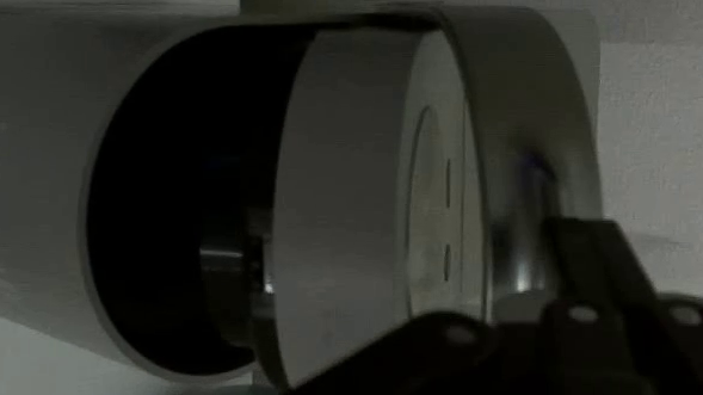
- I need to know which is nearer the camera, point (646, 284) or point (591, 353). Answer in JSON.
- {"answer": "point (591, 353)"}
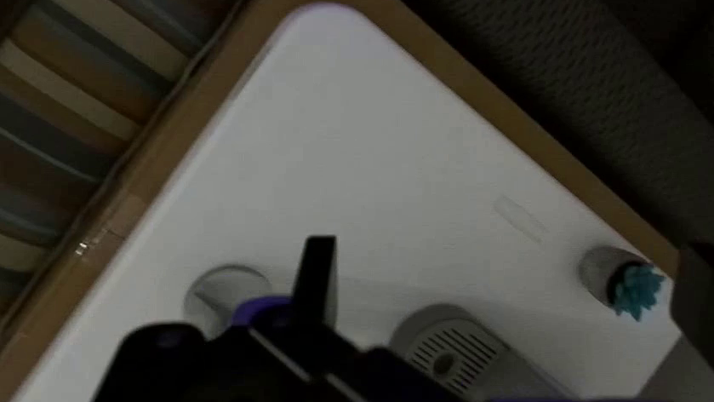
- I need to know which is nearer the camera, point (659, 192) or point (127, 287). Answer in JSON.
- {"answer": "point (127, 287)"}
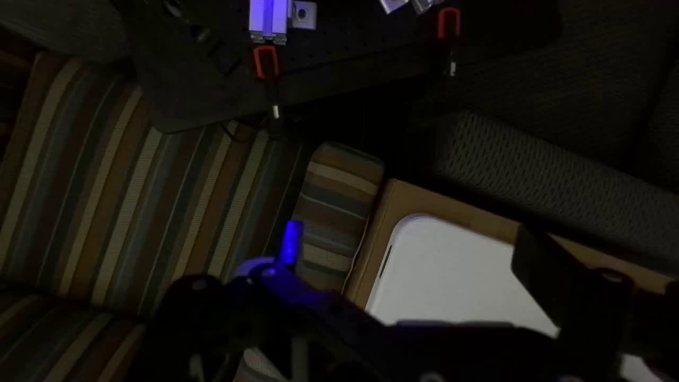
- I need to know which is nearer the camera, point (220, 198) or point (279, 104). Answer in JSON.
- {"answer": "point (279, 104)"}
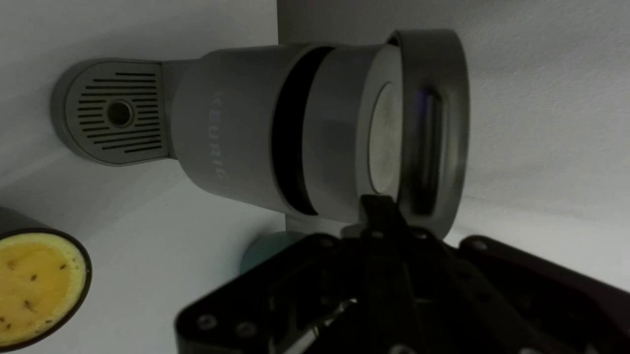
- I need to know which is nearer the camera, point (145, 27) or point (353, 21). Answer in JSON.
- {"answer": "point (145, 27)"}
